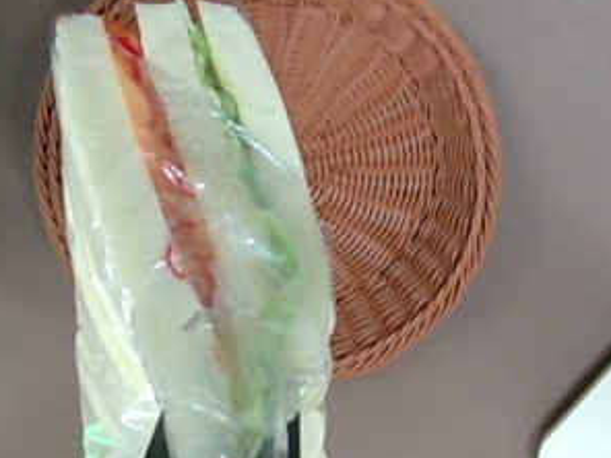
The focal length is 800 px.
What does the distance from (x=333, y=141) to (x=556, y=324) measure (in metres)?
0.212

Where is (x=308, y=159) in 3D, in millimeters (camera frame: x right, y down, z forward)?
(2, -47, 541)

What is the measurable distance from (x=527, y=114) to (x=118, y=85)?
1.341 feet

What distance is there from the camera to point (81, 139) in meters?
0.159

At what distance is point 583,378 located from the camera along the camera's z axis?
0.593 metres

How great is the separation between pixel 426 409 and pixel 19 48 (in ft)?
1.291

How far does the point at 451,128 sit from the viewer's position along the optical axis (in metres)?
0.504

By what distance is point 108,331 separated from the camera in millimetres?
150

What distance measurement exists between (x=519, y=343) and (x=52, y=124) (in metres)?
0.358

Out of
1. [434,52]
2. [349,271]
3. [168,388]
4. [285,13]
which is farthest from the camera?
[349,271]

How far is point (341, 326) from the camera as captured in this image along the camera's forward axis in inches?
22.04

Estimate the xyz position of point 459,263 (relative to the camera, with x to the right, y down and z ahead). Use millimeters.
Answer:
(98, 21, 512)

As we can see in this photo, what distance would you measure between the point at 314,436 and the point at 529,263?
0.441 meters

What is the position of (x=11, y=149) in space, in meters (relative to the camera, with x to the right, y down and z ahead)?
(-0.209, -0.057, 0.571)

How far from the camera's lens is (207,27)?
0.609 ft

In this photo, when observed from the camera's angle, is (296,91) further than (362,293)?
No

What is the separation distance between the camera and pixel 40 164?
0.514 meters

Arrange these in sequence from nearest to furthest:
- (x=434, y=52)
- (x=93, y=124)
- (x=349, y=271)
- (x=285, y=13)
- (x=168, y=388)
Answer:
(x=168, y=388), (x=93, y=124), (x=434, y=52), (x=285, y=13), (x=349, y=271)

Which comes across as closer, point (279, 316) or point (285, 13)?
point (279, 316)

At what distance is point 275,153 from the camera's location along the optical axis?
16.6 centimetres

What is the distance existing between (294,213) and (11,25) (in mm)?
448

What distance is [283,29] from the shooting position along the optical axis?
0.512m

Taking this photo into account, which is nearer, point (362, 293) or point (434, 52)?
point (434, 52)
